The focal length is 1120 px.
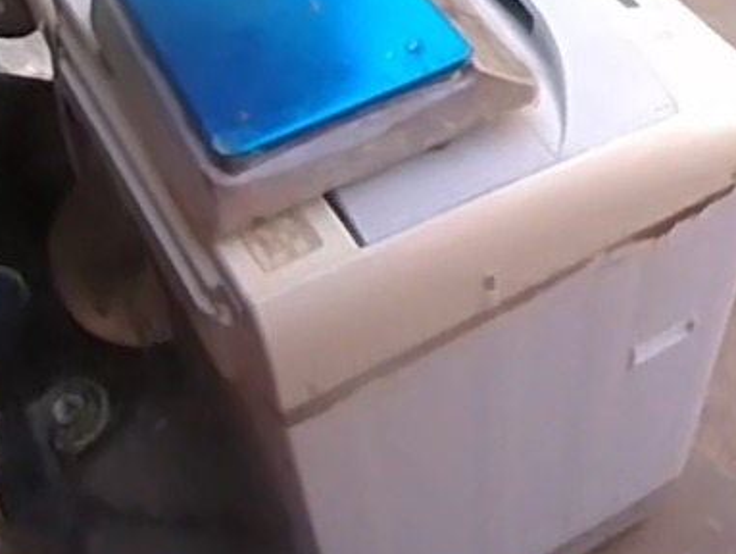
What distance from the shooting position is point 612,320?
112.9 cm

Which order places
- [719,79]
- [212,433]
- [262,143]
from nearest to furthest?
[262,143] < [719,79] < [212,433]

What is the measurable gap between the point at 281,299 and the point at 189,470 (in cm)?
105.4

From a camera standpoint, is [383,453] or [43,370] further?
[43,370]

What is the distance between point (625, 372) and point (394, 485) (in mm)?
285

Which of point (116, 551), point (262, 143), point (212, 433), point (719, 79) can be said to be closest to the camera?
point (262, 143)

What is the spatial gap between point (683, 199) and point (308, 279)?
0.360m

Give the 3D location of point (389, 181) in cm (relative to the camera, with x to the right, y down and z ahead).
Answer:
(1.8, -8.0, 94.8)

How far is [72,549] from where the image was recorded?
1442mm

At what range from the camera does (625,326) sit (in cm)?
115.6

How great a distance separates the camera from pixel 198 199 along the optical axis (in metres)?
0.933

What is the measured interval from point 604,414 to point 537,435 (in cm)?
9.4

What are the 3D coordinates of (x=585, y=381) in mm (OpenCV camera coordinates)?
(233, 112, 1207)

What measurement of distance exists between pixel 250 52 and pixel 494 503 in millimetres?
660

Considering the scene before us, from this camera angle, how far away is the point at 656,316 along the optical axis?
1.174 metres

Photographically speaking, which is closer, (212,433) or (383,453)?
(383,453)

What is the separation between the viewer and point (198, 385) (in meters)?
1.871

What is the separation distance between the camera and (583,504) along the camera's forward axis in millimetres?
1474

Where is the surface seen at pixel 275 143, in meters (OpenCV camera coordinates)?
(-0.072, -0.104, 0.875)

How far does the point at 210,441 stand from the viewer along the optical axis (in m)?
1.877

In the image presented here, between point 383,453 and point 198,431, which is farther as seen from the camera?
point 198,431

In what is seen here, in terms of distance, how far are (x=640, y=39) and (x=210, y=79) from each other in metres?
0.437

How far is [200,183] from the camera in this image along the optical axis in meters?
0.923
